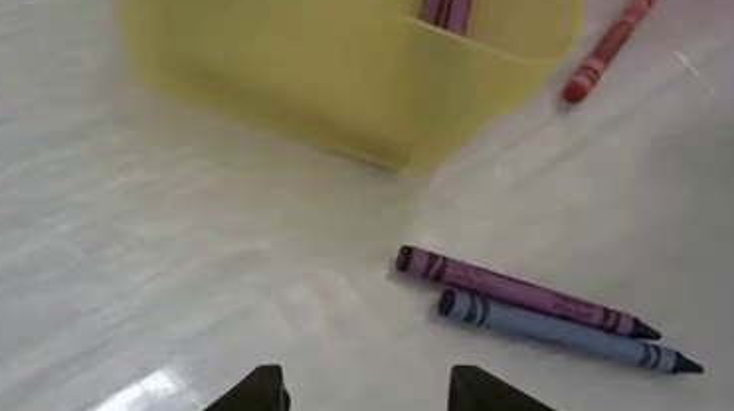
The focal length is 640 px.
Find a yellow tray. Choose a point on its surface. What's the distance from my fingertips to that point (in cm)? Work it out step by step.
Where the fingertips would meet: pixel (367, 398), depth ≈ 11.0 cm
Yellow tray: pixel (323, 64), depth ≈ 18.0 cm
Ahead = object depth − fingertip depth = 18.0 − 11.0 = 7.0 cm
Right of the fingertips ≈ -0.6 cm
Down from the fingertips ≈ -8.2 cm
Distance = √(ahead² + right² + down²) = √(7.0² + (-0.6)² + (-8.2)²) = 10.8 cm
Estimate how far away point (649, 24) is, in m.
0.278
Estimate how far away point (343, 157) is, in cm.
21.3
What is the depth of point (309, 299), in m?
0.192
